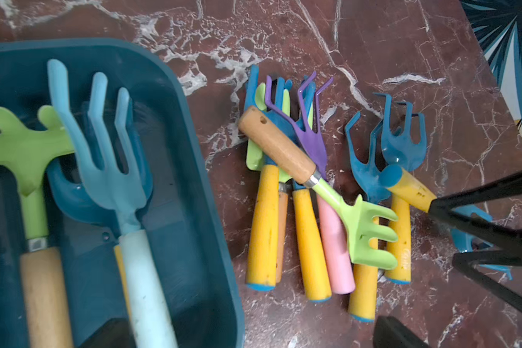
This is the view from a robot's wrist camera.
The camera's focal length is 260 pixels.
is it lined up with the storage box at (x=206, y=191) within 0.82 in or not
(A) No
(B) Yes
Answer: (A) No
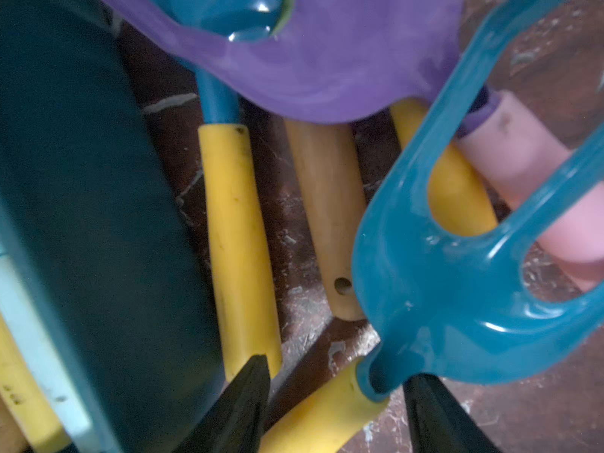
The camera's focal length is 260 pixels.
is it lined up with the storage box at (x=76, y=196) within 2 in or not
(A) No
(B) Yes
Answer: (A) No
